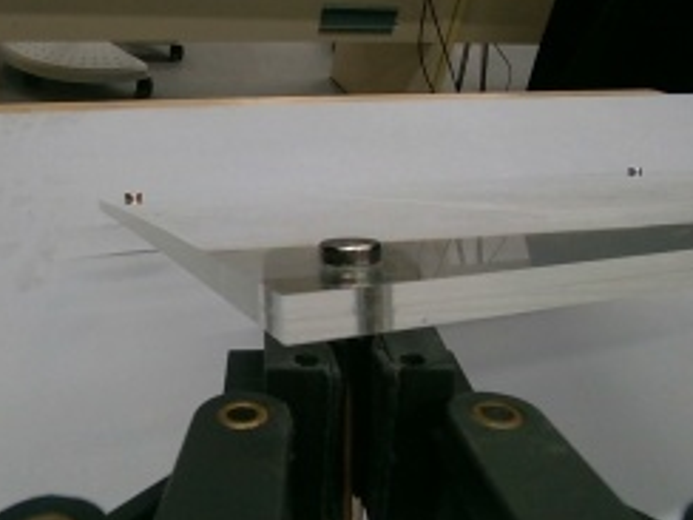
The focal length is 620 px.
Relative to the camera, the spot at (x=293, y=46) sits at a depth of 2360 mm.
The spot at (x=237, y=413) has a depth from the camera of 73 mm.
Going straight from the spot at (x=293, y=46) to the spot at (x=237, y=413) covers 2439 mm.
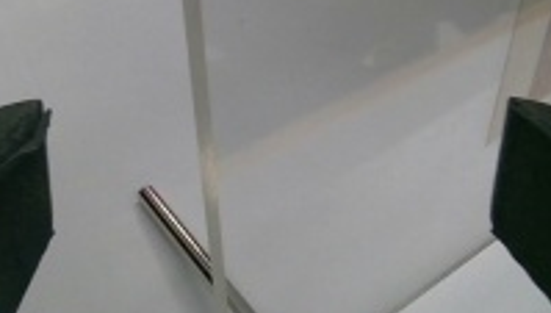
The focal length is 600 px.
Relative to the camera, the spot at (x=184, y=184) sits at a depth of 189 mm.
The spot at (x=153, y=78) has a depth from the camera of 216 mm.
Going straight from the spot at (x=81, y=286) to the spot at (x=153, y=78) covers 83 mm.
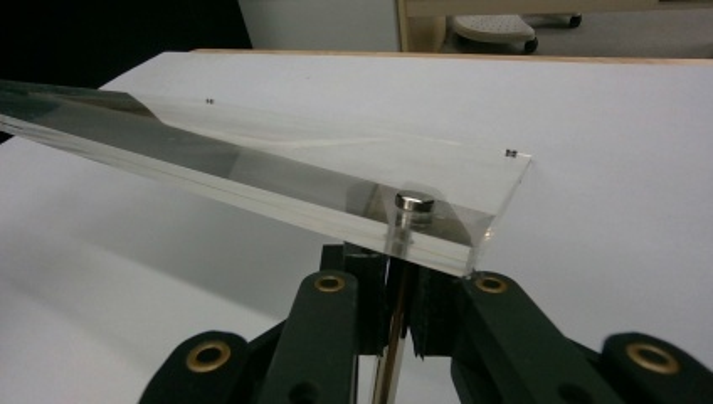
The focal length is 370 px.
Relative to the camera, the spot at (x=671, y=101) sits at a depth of 287 mm.
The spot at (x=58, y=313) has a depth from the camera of 234 mm.
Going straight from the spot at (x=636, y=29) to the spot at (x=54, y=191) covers 2117 mm.
